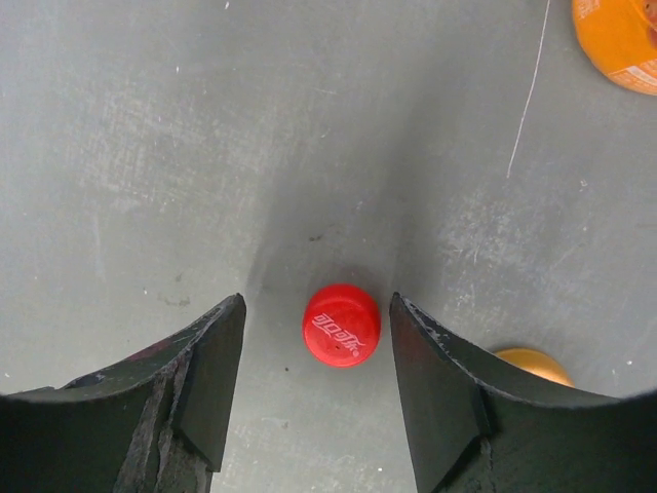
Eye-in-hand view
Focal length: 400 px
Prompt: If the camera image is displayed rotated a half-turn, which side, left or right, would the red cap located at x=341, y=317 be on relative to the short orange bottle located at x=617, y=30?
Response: Right

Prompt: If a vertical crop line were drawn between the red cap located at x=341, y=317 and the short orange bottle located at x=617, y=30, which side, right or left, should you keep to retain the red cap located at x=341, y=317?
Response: Left

